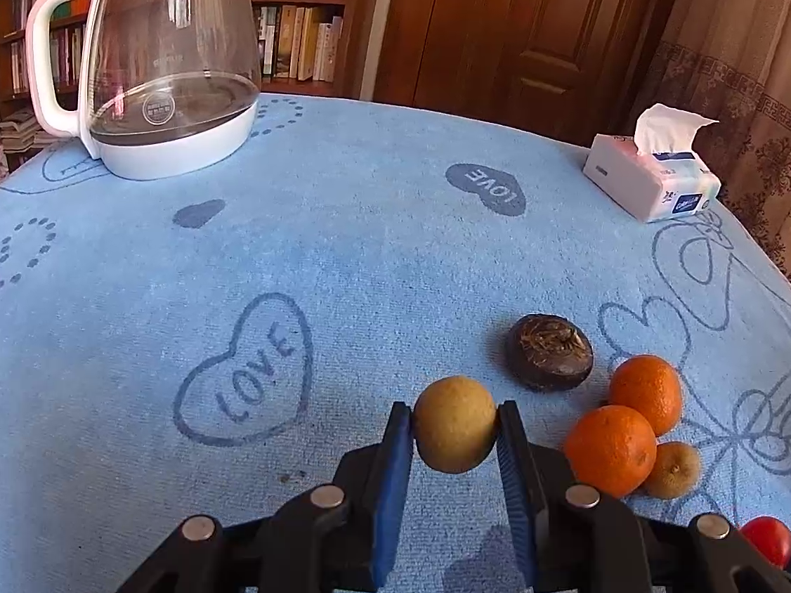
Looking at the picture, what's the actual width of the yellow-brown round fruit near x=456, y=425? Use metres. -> 0.022 metres.
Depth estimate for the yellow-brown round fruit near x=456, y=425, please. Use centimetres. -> 10.9 centimetres.
